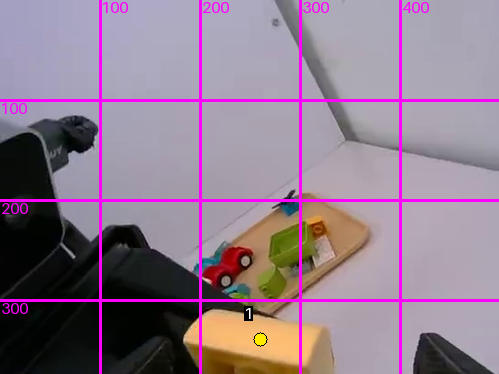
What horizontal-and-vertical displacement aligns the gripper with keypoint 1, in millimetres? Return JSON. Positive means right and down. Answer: {"right_mm": -8, "down_mm": -10}
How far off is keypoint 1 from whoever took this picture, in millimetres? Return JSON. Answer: {"result_mm": 86}
